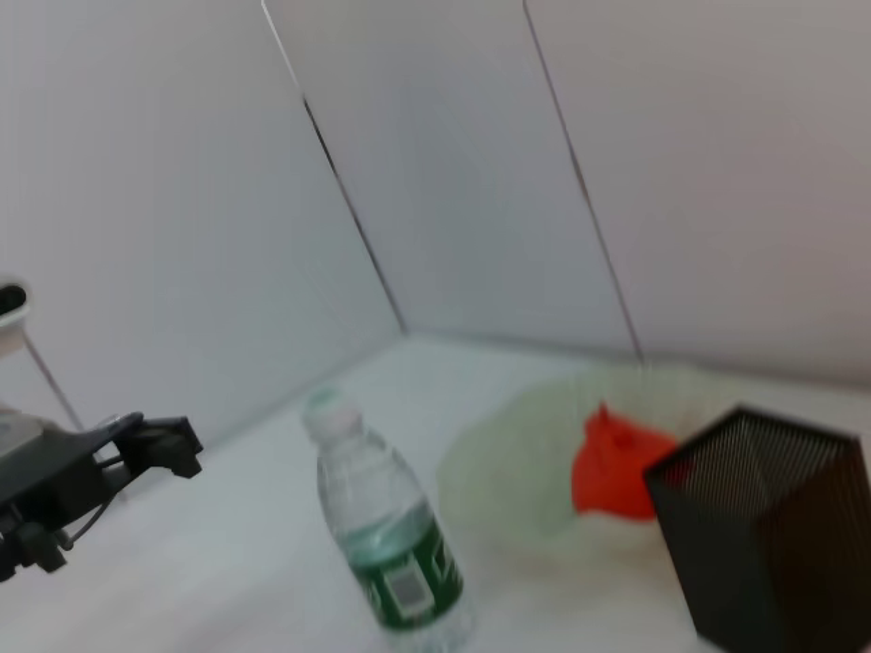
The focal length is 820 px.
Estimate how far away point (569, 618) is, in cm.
49.8
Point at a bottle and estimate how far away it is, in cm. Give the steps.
Position in the image: (384, 546)
Endpoints: (338, 546), (427, 499)
Span in the image = sqrt((427 - 338)**2 + (546 - 499)**2) = 101 px
Real span ~ 5.9 cm
Distance = focal length * real span / span in the image = 820 * 5.9 / 101 = 47.9 cm
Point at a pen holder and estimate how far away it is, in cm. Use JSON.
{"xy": [769, 532], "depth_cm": 35.8}
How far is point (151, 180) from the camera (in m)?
0.919
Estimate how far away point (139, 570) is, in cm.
76.8
